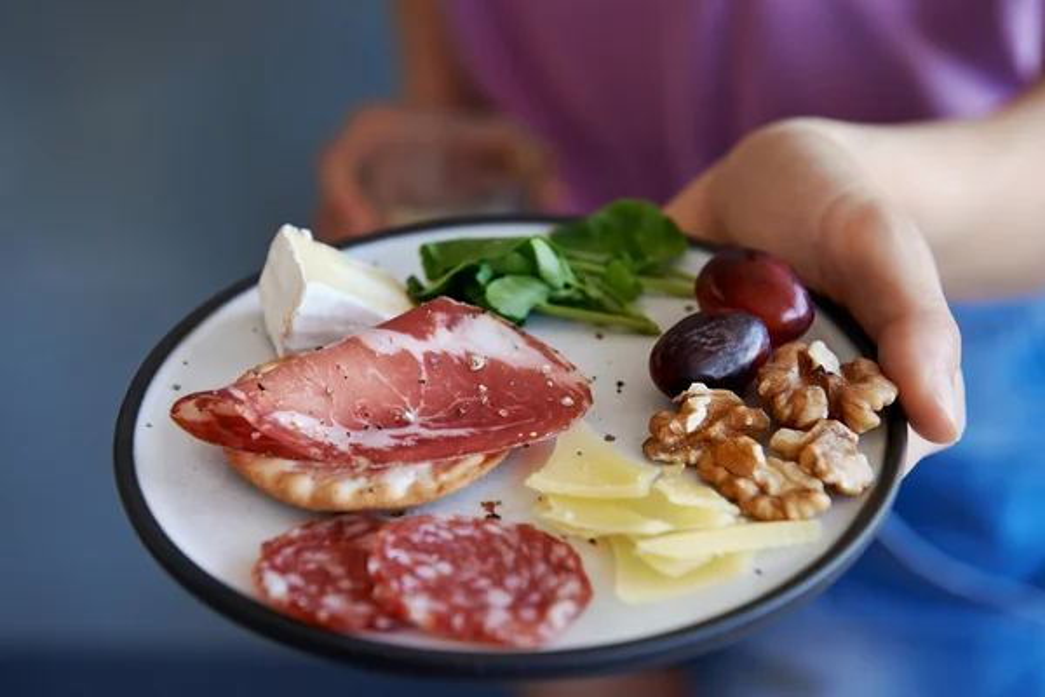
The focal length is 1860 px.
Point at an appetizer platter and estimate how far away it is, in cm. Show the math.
Position in the image: (512, 445)
Edge pixels: (115, 459), (903, 438)
Span in the image = sqrt((903 - 115)^2 + (459 - 438)^2) = 788 px
Actual span ≈ 19.8 cm
Depth = focal length * actual span / span in the image = 1860 * 19.8 / 788 = 46.7 cm
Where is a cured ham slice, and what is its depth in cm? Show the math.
Position in the image: (397, 396)
Edge pixels: (171, 417), (582, 375)
Span in the image = sqrt((582 - 171)^2 + (417 - 375)^2) = 413 px
Actual span ≈ 10.7 cm
Depth = focal length * actual span / span in the image = 1860 * 10.7 / 413 = 48.2 cm
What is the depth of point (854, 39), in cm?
67.0
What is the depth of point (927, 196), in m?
0.623
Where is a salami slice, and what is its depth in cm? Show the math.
Position in the image: (479, 579)
Edge pixels: (370, 561), (589, 598)
Span in the image = sqrt((589 - 370)^2 + (598 - 561)^2) = 222 px
Actual span ≈ 5.1 cm
Depth = focal length * actual span / span in the image = 1860 * 5.1 / 222 = 42.7 cm
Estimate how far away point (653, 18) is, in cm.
70.1
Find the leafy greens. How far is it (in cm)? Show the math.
Position in the image: (563, 269)
Edge pixels: (406, 283), (681, 255)
Span in the image = sqrt((681 - 406)^2 + (283 - 255)^2) = 276 px
Actual span ≈ 8.1 cm
Depth = focal length * actual span / span in the image = 1860 * 8.1 / 276 = 54.6 cm
